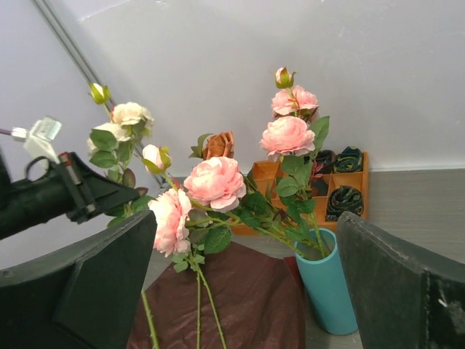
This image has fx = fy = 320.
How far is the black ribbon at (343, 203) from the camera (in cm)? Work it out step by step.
Actual span ~ 7.9 cm
Endpoints: (328, 203), (363, 203)
Apparent span = 363 - 328 = 35 px
Distance = focal length * actual span / apparent span = 320 * 7.9 / 35 = 72.2 cm
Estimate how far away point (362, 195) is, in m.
0.761
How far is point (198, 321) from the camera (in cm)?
70.2
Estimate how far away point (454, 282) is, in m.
0.064
